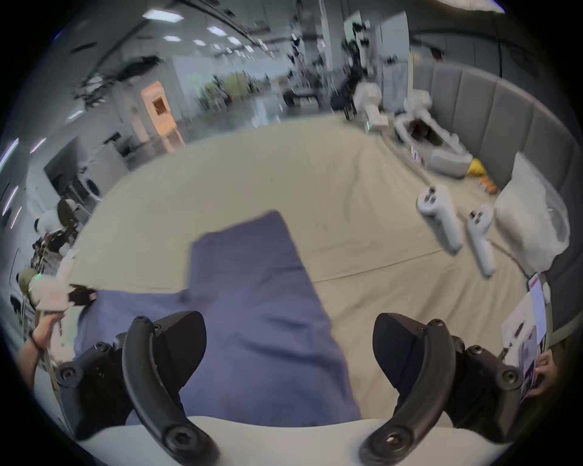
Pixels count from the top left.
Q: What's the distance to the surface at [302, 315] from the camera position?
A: 180 millimeters
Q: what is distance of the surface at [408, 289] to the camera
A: 181 millimeters
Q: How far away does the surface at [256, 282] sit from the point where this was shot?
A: 217 millimeters
